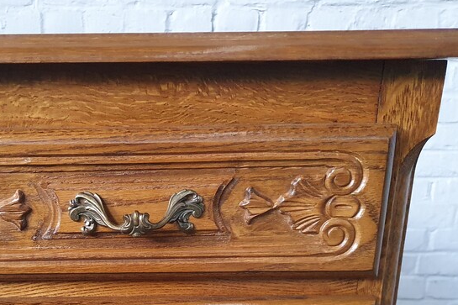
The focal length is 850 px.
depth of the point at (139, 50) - 26 inches
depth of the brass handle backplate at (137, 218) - 28 inches
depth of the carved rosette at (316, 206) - 29 inches
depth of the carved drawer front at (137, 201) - 29 inches
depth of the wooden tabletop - 26 inches
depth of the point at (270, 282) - 30 inches
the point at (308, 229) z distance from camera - 29 inches
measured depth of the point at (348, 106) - 28 inches
